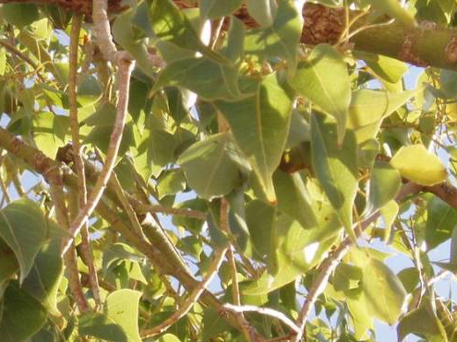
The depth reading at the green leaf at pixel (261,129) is 0.93 m.
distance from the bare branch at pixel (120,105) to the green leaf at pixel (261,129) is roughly 0.16 m
